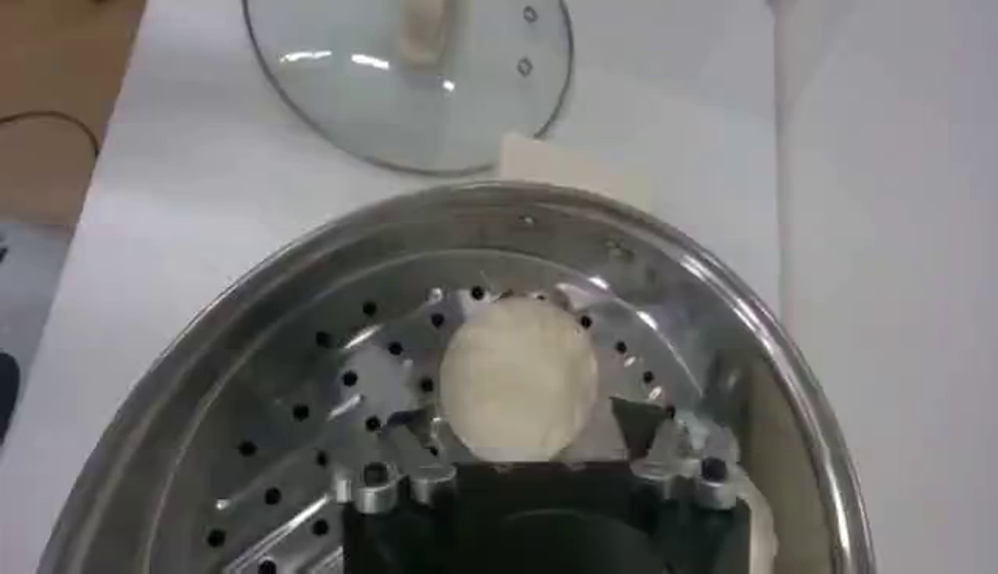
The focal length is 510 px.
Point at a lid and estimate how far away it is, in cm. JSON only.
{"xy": [409, 75], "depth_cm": 43.0}
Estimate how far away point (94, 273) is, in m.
0.33
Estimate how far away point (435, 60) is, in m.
0.43
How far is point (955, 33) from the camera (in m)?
0.41
